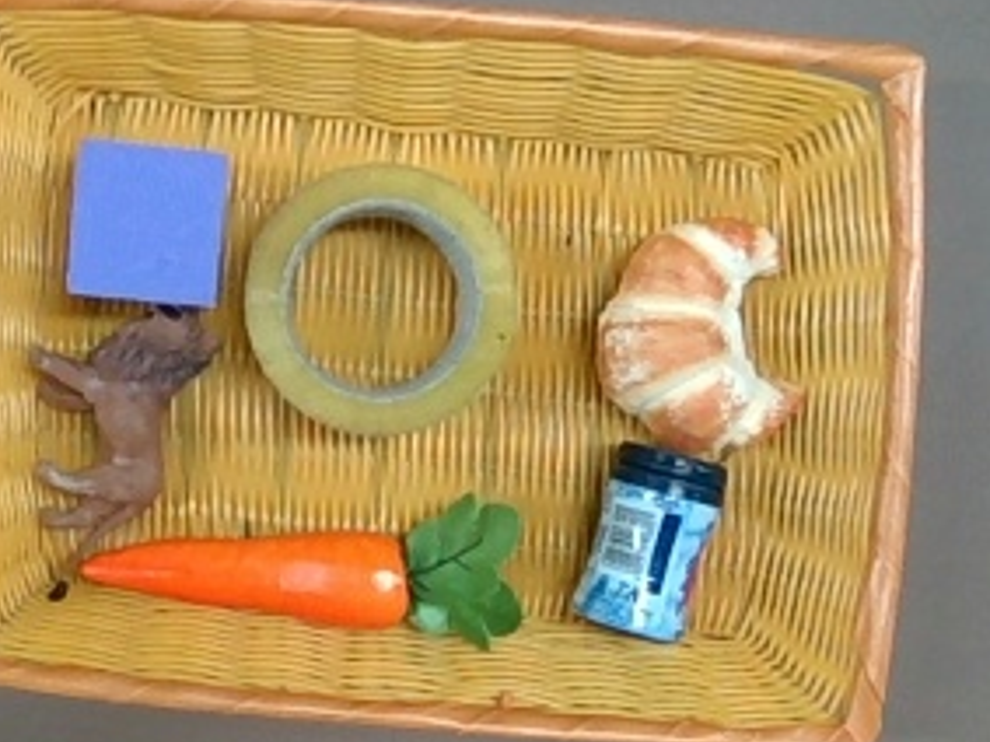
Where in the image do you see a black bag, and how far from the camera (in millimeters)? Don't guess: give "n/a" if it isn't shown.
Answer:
n/a
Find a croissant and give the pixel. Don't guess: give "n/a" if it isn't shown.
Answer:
(687, 341)
